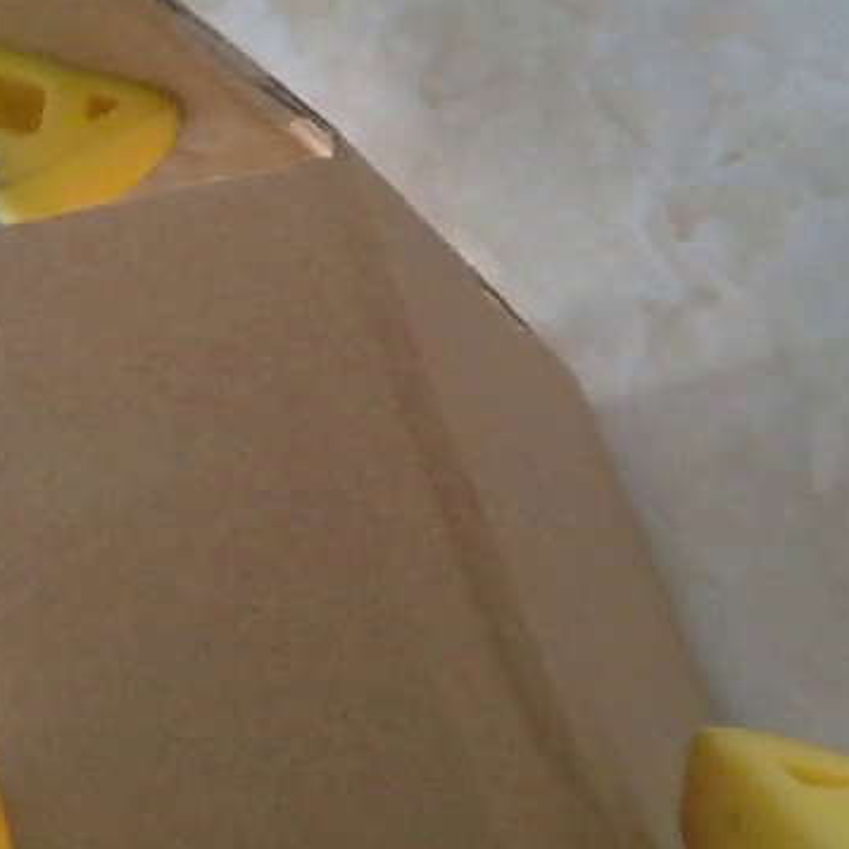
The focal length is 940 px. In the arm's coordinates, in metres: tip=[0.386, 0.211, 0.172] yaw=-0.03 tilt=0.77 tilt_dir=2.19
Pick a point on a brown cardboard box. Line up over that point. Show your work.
Brown cardboard box: pixel (343, 693)
Spot straight below the gripper: (373, 777)
Gap right in the picture: about 0.008 m, after correcting for the viewing angle (in raw pixels, the point is left of the landing spot)
Gap up in the picture: about 0.010 m
Picture right, in the arm's axes = (cos(yaw), sin(yaw)) = (cos(-0.03), sin(-0.03)) = (1.000, -0.030)
Picture up, in the arm's axes = (-sin(yaw), cos(yaw)) = (0.030, 1.000)
Move = gap right * picture right + gap up * picture up = 0.008 * (1.000, -0.030) + 0.010 * (0.030, 1.000) = (0.008, 0.010) m
Goal = tip + move = (0.386, 0.211) + (0.008, 0.010) = (0.394, 0.221) m
Length of the move = sqrt(0.008^2 + 0.010^2) = 0.013 m
Lined up to begin with (within 0.02 m)? 0.013 < 0.02, so yes
